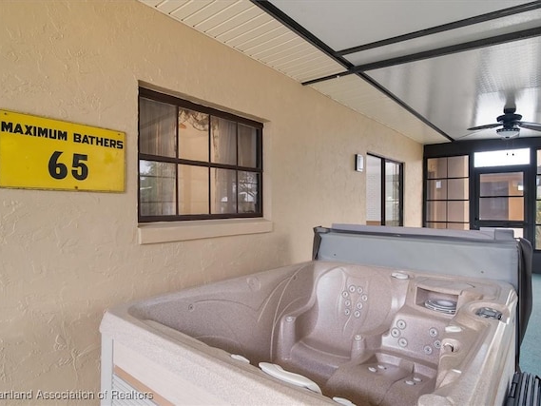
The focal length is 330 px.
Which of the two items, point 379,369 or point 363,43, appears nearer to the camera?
point 379,369

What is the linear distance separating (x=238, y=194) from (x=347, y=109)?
73.3 inches

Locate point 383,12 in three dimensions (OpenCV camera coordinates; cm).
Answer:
(63, -106, 183)

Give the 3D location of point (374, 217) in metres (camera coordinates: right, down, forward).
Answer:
(1.46, 0.20, 4.63)

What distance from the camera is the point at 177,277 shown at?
1.92 m

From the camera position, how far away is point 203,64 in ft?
6.87

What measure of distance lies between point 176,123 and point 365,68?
5.01 ft

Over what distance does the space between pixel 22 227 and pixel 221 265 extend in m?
1.09

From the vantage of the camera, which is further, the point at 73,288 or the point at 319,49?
the point at 319,49

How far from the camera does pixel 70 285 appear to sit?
1506mm

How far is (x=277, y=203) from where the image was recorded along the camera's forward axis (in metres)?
2.71

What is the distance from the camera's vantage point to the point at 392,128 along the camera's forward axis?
15.4 ft

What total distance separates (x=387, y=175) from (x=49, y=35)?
14.6 feet

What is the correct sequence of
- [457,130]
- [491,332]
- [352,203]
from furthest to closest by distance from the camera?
[457,130]
[352,203]
[491,332]

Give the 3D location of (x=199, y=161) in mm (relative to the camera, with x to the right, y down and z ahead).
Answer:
(-465, -274, 2207)

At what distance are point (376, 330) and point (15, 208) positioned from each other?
1965mm

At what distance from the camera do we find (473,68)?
8.44ft

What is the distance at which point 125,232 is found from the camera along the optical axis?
1.71 m

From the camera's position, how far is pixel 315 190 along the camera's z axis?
3.14m

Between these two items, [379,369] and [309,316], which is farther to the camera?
[309,316]

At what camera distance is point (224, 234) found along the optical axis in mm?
2198

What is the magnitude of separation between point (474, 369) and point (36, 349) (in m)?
1.62

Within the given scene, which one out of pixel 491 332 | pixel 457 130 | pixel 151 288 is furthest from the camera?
pixel 457 130
